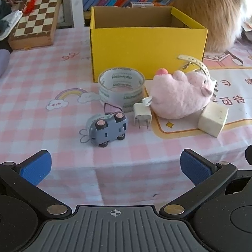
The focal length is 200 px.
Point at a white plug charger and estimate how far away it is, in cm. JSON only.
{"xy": [142, 118], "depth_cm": 31.0}
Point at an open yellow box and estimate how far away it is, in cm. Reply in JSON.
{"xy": [148, 44], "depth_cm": 37.3}
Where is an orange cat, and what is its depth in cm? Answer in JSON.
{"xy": [219, 7], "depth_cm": 49.3}
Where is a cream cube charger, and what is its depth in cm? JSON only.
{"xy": [213, 119], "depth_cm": 29.0}
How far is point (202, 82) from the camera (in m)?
0.29
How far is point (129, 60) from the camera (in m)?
0.39
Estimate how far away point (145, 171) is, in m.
0.28
